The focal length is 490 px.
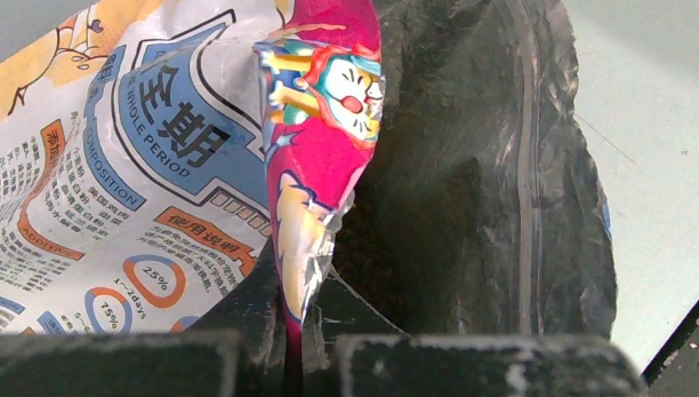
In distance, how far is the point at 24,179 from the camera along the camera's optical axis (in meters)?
0.178

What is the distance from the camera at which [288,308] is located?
89mm

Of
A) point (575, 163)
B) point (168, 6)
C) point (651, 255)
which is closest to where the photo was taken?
point (168, 6)

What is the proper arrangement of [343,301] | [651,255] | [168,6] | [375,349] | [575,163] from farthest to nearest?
[651,255] → [575,163] → [168,6] → [343,301] → [375,349]

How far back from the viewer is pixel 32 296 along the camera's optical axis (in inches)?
7.68

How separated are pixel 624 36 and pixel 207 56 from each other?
0.367 meters

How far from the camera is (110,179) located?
0.480 ft

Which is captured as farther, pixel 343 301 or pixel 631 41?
pixel 631 41

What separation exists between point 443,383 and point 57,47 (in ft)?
0.684

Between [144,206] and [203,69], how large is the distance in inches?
2.11

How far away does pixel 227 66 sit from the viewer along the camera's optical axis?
0.118 m

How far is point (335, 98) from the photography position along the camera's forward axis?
10.2cm

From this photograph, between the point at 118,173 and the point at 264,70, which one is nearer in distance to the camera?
the point at 264,70

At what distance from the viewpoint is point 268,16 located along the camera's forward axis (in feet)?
0.448

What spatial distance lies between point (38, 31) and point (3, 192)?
0.250m

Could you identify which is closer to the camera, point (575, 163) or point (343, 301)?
point (343, 301)

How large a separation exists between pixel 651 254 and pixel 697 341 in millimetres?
68

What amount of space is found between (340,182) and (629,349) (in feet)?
1.200

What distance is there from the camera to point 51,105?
179 mm

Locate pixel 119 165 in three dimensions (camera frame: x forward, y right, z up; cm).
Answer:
(14.3, -7.0, 1.0)

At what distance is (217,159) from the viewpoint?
0.442 feet

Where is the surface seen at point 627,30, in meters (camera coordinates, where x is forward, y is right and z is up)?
(0.383, 0.208, 0.126)

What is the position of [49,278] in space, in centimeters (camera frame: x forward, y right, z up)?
(18.6, -12.0, -3.2)
